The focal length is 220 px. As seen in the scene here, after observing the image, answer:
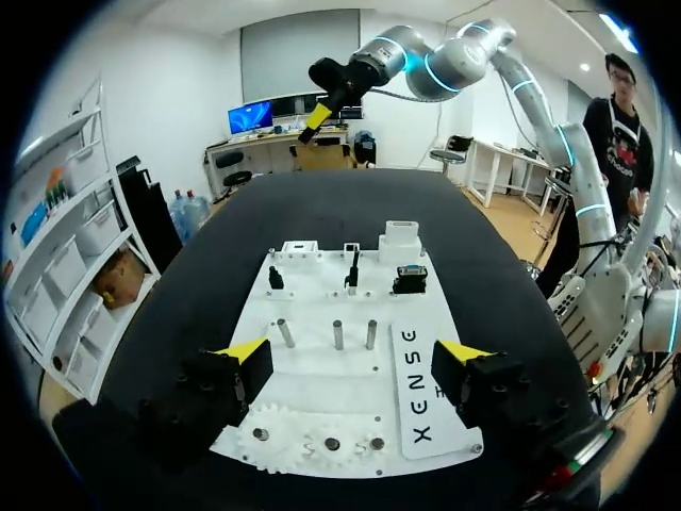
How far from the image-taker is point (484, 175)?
2.404 metres

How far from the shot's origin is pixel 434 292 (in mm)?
276

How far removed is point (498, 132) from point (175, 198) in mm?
3513

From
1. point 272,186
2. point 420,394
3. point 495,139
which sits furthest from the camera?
point 495,139

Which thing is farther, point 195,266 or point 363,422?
point 195,266

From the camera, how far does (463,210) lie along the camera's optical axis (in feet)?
1.592

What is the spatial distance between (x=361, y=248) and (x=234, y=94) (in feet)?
11.010

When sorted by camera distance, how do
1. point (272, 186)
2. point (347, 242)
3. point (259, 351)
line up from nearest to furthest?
1. point (259, 351)
2. point (347, 242)
3. point (272, 186)

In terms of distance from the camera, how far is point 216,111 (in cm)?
194.1

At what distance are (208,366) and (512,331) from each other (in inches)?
11.90

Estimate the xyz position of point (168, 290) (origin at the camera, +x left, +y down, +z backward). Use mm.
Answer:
(309, 51, -285)

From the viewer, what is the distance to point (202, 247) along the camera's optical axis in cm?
38.2

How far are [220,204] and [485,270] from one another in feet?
8.408

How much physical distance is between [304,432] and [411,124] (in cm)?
302.8

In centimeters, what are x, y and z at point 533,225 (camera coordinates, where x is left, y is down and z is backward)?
(-215.9, -41.4, -197.9)

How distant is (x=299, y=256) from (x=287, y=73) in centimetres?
325.9

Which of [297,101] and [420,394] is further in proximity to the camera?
[297,101]

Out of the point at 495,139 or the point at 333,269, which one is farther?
the point at 495,139

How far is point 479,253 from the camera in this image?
1.140 feet

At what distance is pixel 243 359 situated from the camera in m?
0.076

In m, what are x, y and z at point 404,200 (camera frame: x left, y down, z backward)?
(-0.130, -0.144, -0.520)

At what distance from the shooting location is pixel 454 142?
5.298 feet

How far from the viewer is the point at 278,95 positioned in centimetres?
238.3
